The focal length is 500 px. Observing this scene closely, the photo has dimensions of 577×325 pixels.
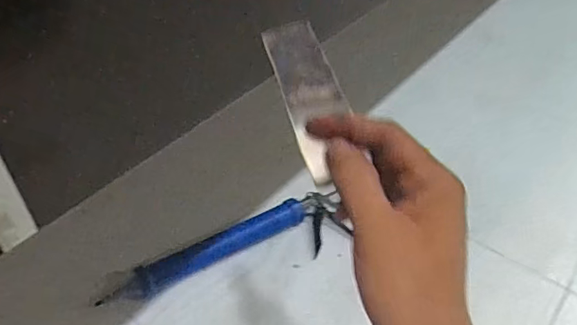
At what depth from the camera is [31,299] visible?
2.888ft

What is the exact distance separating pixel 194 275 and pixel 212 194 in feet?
0.558

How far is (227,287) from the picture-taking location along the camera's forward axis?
3.286 ft

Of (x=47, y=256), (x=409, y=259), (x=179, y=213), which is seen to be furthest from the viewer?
(x=179, y=213)

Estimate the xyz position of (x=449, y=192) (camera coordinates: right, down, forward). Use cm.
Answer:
(8.4, 1.6, 26.2)

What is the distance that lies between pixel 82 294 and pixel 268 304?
0.349 meters

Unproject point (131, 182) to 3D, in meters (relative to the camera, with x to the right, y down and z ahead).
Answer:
(-0.313, 0.039, 0.999)

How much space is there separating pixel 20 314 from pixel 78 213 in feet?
0.645

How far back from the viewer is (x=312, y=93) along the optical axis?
30.3cm

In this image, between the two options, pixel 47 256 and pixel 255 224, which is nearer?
pixel 47 256

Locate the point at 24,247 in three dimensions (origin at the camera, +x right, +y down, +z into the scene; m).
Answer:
(-0.461, 0.149, 0.879)

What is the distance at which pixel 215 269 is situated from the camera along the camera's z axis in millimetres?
1026

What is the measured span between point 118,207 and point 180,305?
229 mm

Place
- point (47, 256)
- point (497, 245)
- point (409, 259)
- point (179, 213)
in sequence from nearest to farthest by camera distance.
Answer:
point (409, 259) → point (47, 256) → point (179, 213) → point (497, 245)

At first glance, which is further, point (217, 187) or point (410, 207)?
point (217, 187)

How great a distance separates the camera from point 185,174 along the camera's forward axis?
1046 mm

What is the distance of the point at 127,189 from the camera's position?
39.25 inches

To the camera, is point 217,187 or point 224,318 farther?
point 217,187

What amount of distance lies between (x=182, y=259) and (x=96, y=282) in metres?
0.169

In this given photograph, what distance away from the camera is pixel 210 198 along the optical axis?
1.061 m

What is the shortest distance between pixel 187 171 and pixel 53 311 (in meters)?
0.357

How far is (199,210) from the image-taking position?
1.056 meters

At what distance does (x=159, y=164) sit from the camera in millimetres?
1025
